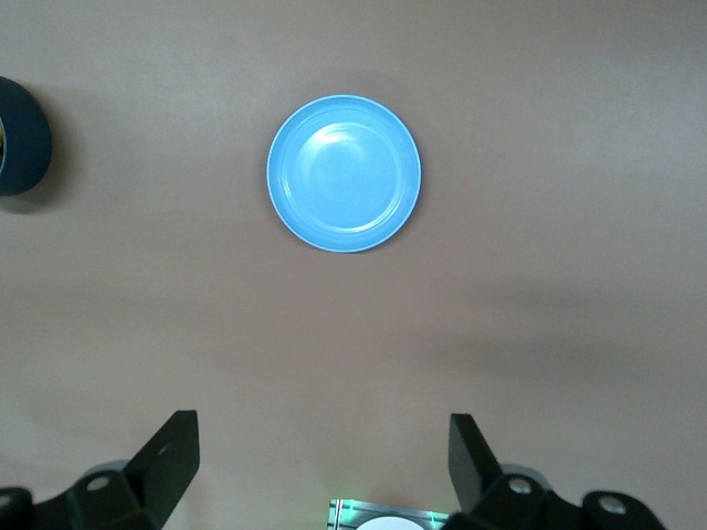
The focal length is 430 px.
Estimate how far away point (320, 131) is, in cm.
54.9
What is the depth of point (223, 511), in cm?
68.5
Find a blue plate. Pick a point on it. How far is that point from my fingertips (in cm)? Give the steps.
Where the fingertips would meet: pixel (328, 422), depth ≈ 16.4 cm
Blue plate: pixel (345, 171), depth ≈ 55.8 cm
Ahead = object depth − fingertip depth = 55.8 − 16.4 = 39.4 cm
Right of the fingertips ≈ -0.4 cm
Down from the fingertips ≈ -18.4 cm
Distance = √(ahead² + right² + down²) = √(39.4² + (-0.4)² + (-18.4)²) = 43.5 cm
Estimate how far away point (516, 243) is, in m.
0.570
